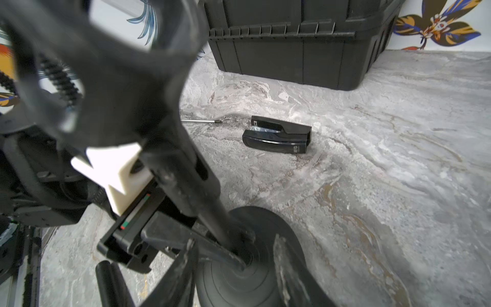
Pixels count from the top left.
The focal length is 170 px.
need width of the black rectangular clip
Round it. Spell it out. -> Five centimetres
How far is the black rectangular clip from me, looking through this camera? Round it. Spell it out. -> Twenty-six centimetres
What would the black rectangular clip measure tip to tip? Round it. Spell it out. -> Ten centimetres
